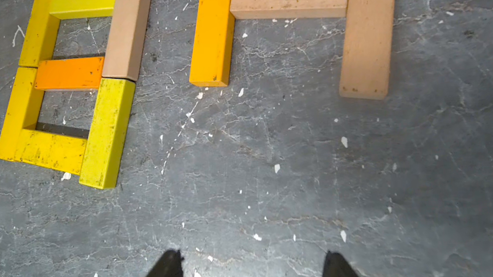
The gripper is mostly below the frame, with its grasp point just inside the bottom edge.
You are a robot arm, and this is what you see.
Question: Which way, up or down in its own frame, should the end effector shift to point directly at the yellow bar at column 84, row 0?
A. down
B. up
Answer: B.

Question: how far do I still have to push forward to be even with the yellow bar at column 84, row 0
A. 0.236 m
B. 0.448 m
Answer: A.

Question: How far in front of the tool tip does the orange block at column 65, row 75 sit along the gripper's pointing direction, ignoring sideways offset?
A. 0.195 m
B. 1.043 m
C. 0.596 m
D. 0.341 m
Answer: A.

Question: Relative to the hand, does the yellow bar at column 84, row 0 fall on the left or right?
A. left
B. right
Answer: A.

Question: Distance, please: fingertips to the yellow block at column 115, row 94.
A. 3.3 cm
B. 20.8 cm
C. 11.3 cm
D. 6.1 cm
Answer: B.

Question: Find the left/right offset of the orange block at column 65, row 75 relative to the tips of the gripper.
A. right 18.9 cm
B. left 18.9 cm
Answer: B.

